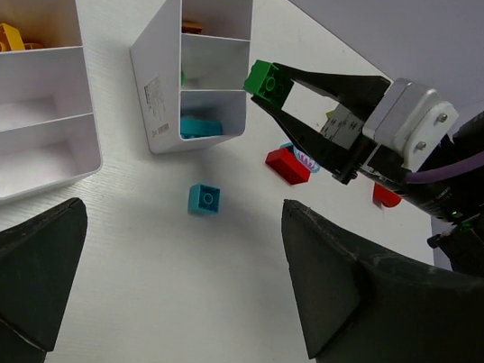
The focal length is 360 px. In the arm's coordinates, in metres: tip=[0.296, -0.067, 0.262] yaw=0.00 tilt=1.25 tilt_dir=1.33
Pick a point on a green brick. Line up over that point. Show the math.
Green brick: pixel (267, 82)
Going straight down, the gripper lands at: (46, 243)
Gap right in the image: about 0.146 m
Gap up in the image: about 0.147 m
Image right, in the arm's axes = (cos(yaw), sin(yaw)) = (cos(0.00), sin(0.00)) = (1.000, 0.000)
Image up, in the arm's axes = (-sin(yaw), cos(yaw)) = (0.000, 1.000)
Move = gap right * image right + gap up * image up = 0.146 * (1.000, 0.000) + 0.147 * (0.000, 1.000) = (0.146, 0.147) m
New position = tip + move = (0.296, -0.067) + (0.146, 0.147) = (0.442, 0.080) m
Distance to move = sqrt(0.146^2 + 0.147^2) = 0.207 m
Lined up before the move (within 0.02 m)? 0.207 >= 0.02, so no
